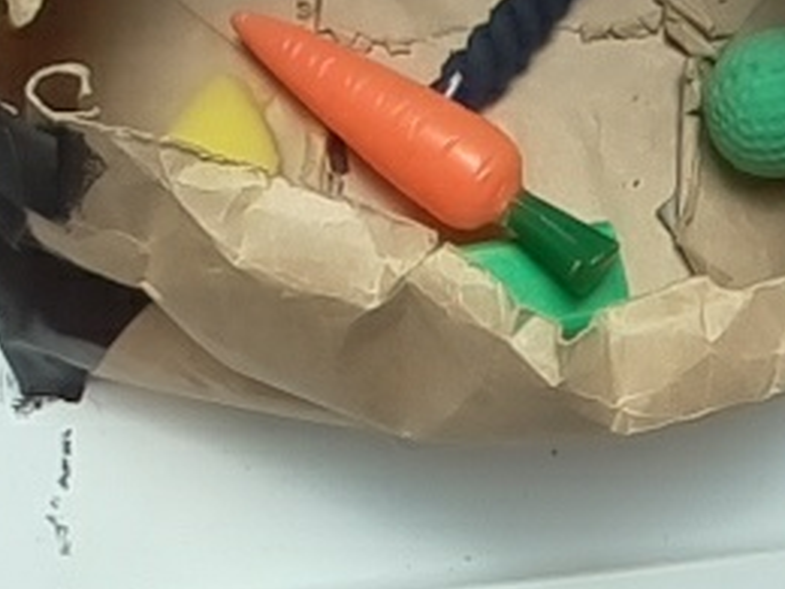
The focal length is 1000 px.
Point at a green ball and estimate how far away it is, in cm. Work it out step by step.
Position in the image: (780, 104)
Endpoints: (777, 28), (777, 179)
Span in pixels = 179 - 28 = 151 px
True span ≈ 4.0 cm
Distance = focal length × true span / span in pixels = 1000 × 4.0 / 151 = 26.5 cm
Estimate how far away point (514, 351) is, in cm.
17.2
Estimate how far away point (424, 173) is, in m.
0.27
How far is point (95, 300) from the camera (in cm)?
22.6
